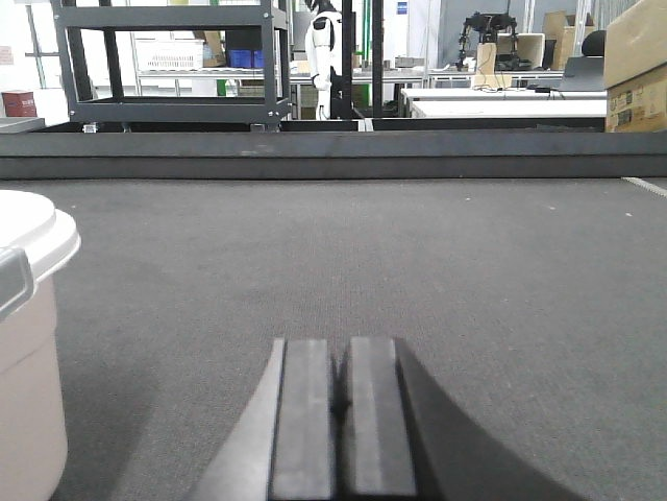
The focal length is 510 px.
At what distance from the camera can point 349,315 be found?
460 mm

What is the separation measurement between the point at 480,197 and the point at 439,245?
0.706 ft

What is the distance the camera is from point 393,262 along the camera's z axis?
574 millimetres

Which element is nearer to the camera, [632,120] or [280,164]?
[280,164]

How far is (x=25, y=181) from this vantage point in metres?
0.983

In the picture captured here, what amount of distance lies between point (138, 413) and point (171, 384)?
31 mm

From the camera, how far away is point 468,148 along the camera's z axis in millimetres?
928

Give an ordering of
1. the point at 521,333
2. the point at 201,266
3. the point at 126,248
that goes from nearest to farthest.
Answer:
the point at 521,333 → the point at 201,266 → the point at 126,248

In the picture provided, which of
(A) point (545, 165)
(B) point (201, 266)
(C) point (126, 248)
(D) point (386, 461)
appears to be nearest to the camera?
(D) point (386, 461)

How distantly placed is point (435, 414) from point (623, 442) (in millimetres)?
287

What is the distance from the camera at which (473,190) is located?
84.2 centimetres

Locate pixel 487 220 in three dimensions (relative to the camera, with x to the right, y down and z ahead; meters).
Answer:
(0.208, -0.017, 0.698)

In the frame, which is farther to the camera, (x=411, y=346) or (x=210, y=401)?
(x=411, y=346)

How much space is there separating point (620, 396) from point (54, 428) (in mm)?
343

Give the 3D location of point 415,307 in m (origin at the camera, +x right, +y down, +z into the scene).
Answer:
(0.076, 0.068, 0.474)

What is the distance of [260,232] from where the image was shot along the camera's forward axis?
26.64 inches

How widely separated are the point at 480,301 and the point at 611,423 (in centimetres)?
17.2

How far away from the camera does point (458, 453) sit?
7.4 cm

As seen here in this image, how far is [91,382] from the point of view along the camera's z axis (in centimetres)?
38.4

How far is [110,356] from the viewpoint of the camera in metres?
0.416

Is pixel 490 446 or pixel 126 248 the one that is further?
pixel 126 248

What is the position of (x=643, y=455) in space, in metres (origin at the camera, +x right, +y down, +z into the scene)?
(0.177, 0.127, 0.296)

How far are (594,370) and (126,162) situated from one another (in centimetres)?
85.8
